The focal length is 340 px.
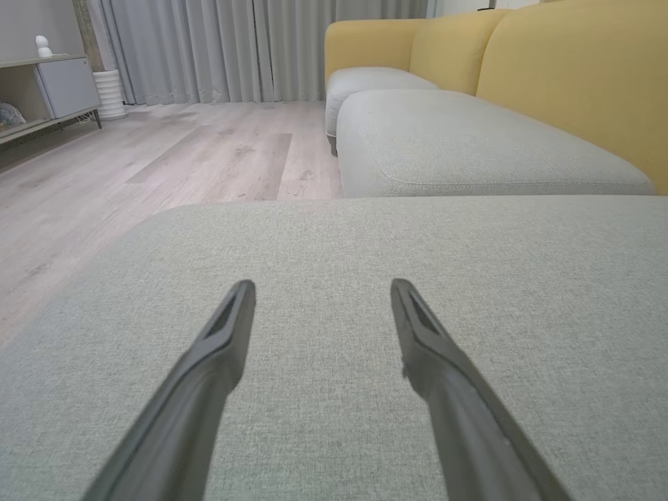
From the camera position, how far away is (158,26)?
10.251 feet

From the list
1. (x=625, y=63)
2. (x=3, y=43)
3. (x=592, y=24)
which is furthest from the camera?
(x=3, y=43)

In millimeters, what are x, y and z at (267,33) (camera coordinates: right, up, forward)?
(-628, 2051, 3225)

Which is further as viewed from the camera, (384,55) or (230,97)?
(230,97)

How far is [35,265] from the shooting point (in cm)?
97.0

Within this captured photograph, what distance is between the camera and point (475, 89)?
5.185 feet

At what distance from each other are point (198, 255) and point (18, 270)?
1017 mm

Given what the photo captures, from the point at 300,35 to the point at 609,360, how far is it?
3733 millimetres

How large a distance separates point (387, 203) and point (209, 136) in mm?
2190

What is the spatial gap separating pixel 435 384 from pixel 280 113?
10.306ft

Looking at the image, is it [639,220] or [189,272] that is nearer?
[189,272]

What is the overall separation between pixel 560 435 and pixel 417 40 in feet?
9.149

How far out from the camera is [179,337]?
24.1cm

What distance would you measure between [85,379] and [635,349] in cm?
36.9

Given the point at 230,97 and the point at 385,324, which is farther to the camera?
the point at 230,97

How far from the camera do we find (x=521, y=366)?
8.44 inches

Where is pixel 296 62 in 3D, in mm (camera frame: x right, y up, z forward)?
(-373, 1847, 3363)

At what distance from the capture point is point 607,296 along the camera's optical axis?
26.6 centimetres

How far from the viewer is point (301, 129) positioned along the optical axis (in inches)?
95.72

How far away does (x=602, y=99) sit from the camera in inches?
33.20

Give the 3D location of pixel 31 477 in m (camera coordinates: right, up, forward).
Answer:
(-0.162, -0.121, 0.162)

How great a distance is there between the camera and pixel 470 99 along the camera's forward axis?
1260 mm

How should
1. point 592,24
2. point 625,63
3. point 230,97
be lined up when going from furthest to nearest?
point 230,97 → point 592,24 → point 625,63
